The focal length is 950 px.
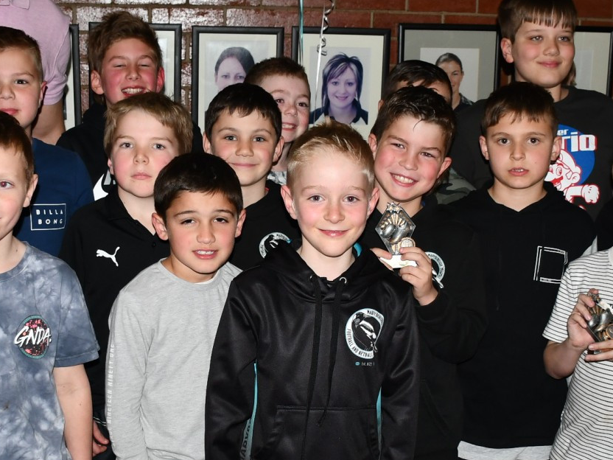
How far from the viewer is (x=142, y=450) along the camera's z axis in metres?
2.24

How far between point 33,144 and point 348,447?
141 cm

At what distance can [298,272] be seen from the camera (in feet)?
7.14

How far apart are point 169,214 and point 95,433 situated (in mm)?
641

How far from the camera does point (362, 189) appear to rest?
7.24 ft

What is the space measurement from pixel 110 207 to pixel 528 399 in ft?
4.17

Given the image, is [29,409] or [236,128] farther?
[236,128]

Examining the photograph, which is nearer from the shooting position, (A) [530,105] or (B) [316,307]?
(B) [316,307]

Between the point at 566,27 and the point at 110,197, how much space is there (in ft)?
5.09

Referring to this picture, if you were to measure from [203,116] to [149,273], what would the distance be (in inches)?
85.1

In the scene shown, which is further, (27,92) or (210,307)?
(27,92)

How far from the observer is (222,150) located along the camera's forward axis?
8.80ft

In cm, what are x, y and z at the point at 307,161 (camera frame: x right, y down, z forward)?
(0, -15, 221)

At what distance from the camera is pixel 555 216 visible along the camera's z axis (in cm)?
266

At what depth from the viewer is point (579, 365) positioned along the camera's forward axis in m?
2.54

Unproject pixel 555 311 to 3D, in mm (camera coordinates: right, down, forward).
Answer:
(668, 221, 2543)

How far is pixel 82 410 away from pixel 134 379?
0.14m

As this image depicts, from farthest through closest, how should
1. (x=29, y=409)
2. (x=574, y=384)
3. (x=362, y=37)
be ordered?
(x=362, y=37), (x=574, y=384), (x=29, y=409)

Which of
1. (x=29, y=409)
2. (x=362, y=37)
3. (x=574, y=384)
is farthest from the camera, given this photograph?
(x=362, y=37)

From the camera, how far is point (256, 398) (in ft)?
7.07

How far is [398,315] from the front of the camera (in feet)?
7.25

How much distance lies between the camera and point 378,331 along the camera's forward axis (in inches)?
85.9

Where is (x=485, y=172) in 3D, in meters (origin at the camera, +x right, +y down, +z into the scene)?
(0.59, -0.18, 3.16)
